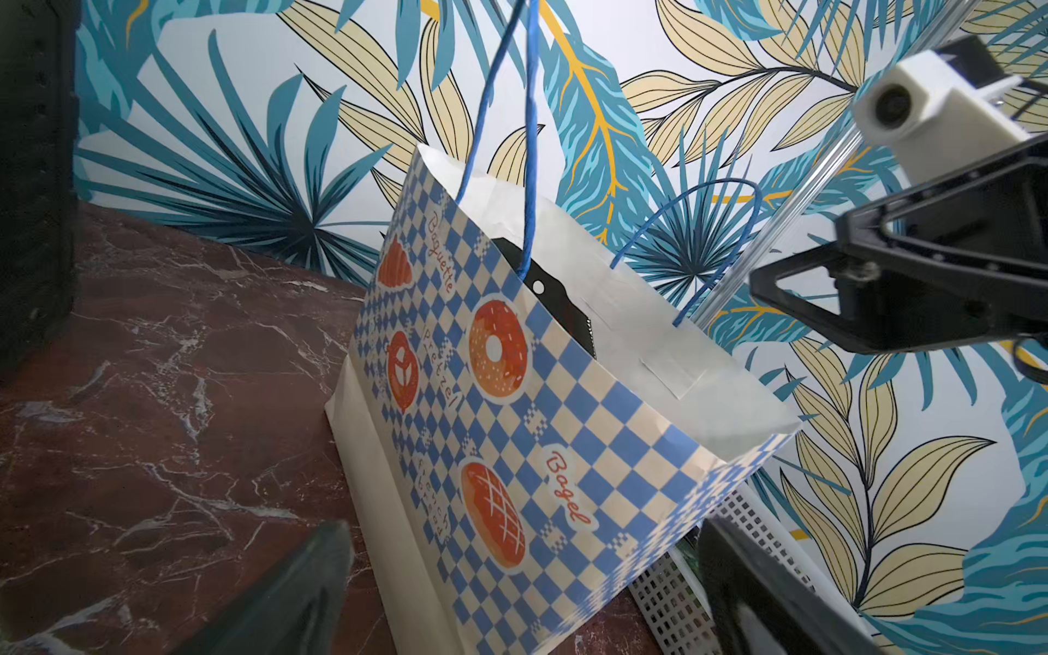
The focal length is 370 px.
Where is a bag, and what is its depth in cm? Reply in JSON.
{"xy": [536, 462], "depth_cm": 16.4}
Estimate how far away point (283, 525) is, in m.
0.292
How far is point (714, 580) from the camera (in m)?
0.089
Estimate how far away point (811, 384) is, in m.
0.751
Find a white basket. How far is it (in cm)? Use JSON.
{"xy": [667, 592], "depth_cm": 36.6}
